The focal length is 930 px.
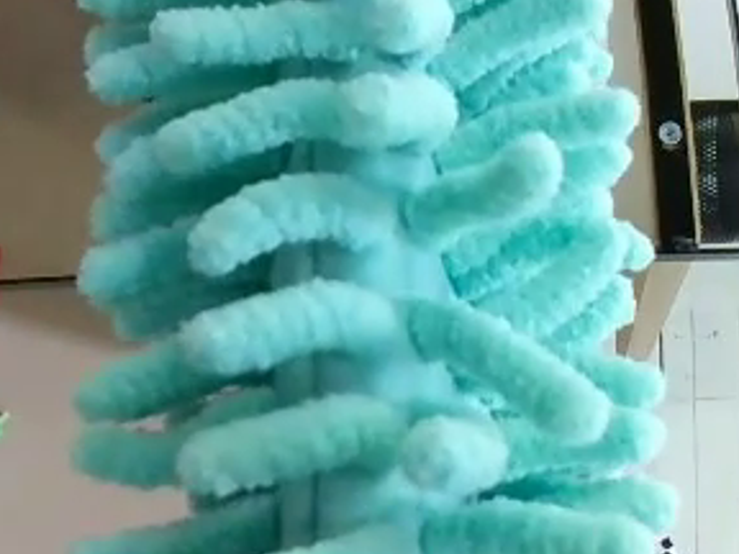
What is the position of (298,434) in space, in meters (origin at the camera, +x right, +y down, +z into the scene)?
(-0.006, 0.014, 0.084)

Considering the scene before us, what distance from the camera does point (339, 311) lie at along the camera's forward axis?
0.086m

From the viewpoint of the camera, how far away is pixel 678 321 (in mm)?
3152

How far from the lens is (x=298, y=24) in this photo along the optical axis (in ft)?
0.305

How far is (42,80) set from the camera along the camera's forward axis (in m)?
0.524

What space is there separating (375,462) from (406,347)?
0.038 ft

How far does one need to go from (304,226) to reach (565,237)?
3.0 cm

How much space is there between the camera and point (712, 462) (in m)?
3.033

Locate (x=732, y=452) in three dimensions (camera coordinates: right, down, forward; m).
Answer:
(1.265, 0.601, 3.025)

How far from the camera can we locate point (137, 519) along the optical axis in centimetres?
61.5

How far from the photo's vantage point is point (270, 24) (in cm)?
9.3

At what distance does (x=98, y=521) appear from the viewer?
561 mm

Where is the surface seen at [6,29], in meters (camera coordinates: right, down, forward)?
(-0.204, -0.141, 0.485)

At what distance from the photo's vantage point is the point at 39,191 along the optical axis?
51.7 cm
